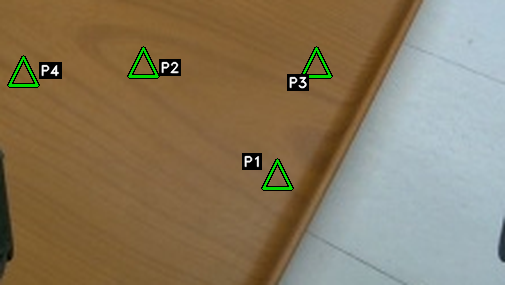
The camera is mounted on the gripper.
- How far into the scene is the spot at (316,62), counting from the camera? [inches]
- 8.1 inches, roughly.
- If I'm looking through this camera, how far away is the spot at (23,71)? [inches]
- Roughly 7.8 inches from the viewpoint.
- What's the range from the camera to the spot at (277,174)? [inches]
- Roughly 7.2 inches from the viewpoint.
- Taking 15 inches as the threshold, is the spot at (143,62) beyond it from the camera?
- No.
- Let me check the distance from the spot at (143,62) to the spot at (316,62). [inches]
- The distance is about 2.8 inches.
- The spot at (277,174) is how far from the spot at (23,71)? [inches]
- Approximately 4.4 inches.
